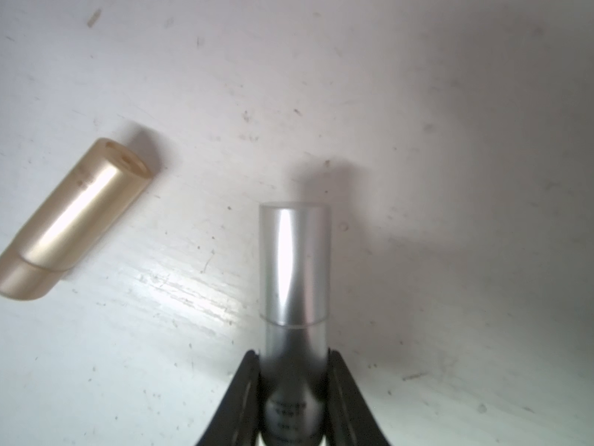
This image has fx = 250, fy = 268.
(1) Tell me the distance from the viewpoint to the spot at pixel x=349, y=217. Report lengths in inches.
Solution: Around 4.0 in.
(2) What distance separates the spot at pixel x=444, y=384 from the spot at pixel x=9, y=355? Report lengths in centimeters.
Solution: Around 18.7 cm.
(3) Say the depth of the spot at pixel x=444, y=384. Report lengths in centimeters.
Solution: Around 10.9 cm.
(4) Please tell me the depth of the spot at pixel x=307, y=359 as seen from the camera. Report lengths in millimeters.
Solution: Around 77 mm.
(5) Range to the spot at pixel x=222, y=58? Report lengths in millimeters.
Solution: Around 94 mm.
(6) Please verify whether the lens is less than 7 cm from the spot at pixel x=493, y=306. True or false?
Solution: False.
